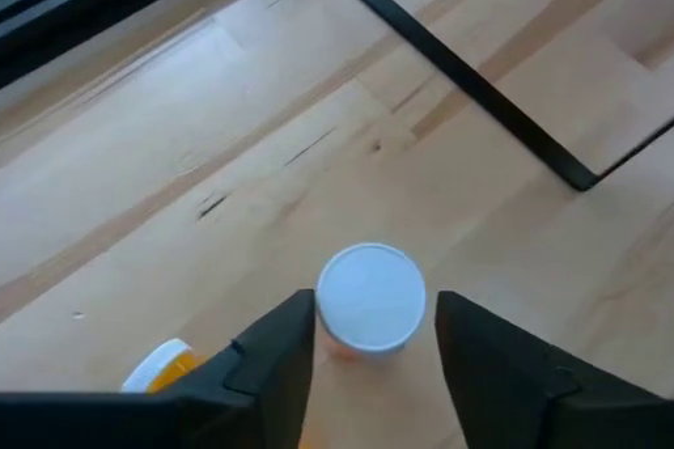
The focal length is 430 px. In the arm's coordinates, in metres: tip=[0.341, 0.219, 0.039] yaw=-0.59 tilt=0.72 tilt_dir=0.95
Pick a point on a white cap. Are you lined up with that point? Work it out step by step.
White cap: pixel (330, 306)
Spot straight below the gripper: (383, 311)
Offset right in the image ≈ -0.014 m
Offset up in the image ≈ -0.002 m
Image right, in the arm's axes = (cos(yaw), sin(yaw)) = (cos(-0.59), sin(-0.59)) = (0.831, -0.556)
Image up, in the arm's axes = (-sin(yaw), cos(yaw)) = (0.556, 0.831)
Move = offset right * image right + offset up * image up = -0.014 * (0.831, -0.556) + (-0.002) * (0.556, 0.831) = (-0.013, 0.006) m
New position = tip + move = (0.341, 0.219) + (-0.013, 0.006) = (0.328, 0.225) m
Distance to move = sqrt((-0.013)^2 + 0.006^2) = 0.014 m
Lined up (within 0.02 m)? 0.014 < 0.02, so yes
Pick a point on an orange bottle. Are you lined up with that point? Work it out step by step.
Orange bottle: pixel (159, 365)
Spot straight below the gripper: (383, 311)
Offset right in the image ≈ -0.068 m
Offset up in the image ≈ -0.012 m
Image right, in the arm's axes = (cos(yaw), sin(yaw)) = (cos(-0.59), sin(-0.59)) = (0.831, -0.556)
Image up, in the arm's axes = (-sin(yaw), cos(yaw)) = (0.556, 0.831)
Move = offset right * image right + offset up * image up = -0.068 * (0.831, -0.556) + (-0.012) * (0.556, 0.831) = (-0.063, 0.028) m
New position = tip + move = (0.341, 0.219) + (-0.063, 0.028) = (0.278, 0.247) m
Distance to move = sqrt((-0.063)^2 + 0.028^2) = 0.069 m
Lined up (within 0.02 m)? 0.069 >= 0.02, so no
